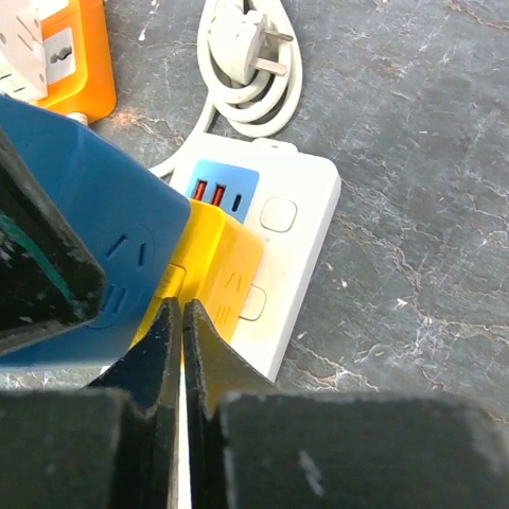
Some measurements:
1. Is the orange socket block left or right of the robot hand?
left
